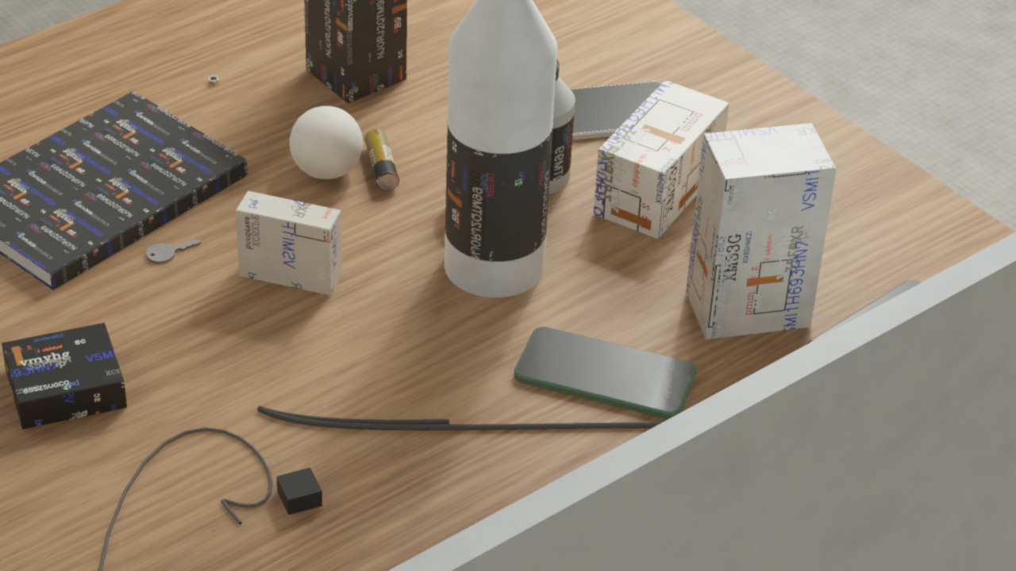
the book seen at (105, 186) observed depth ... 200 centimeters.
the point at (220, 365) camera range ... 185 centimeters.
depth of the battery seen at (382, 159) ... 204 centimeters.
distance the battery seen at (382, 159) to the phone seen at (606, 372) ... 33 centimeters.
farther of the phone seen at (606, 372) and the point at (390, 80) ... The point at (390, 80).
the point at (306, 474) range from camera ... 173 centimeters.
